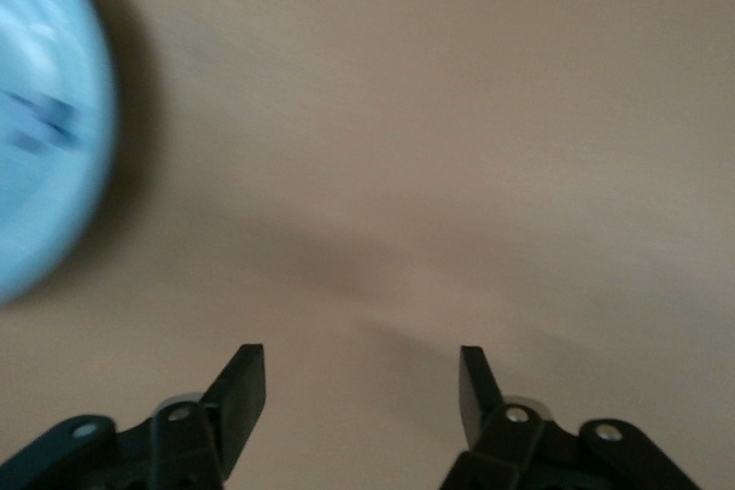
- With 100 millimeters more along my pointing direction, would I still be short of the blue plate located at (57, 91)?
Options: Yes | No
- No
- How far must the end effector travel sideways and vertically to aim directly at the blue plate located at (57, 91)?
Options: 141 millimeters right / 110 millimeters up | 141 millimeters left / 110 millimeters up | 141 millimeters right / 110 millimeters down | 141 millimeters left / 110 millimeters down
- 141 millimeters left / 110 millimeters up
